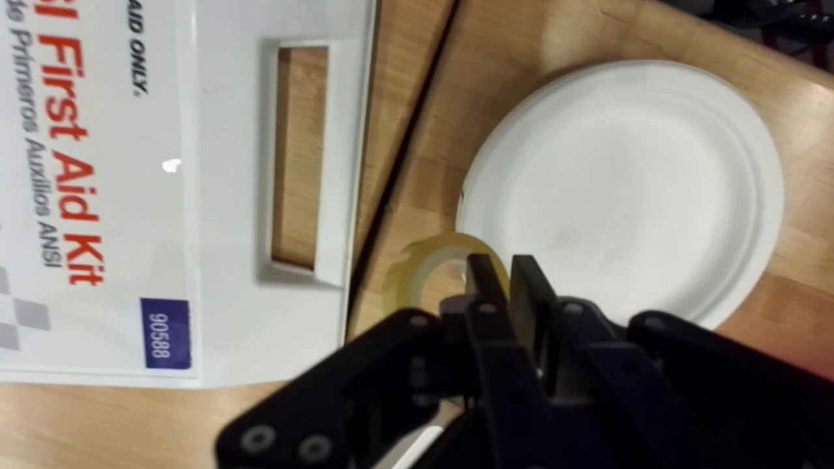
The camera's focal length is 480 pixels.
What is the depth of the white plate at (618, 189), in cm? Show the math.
Physical size ≈ 14.7 cm
Edge pixels: (503, 119), (772, 252)
Apparent size = √((772 - 503)² + (252 - 119)²) = 300 px
Distance from the camera = focal length × physical size / apparent size = 480 × 14.7 / 300 = 23.5 cm
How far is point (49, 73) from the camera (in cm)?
17.8
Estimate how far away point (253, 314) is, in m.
0.227
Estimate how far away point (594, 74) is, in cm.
20.2
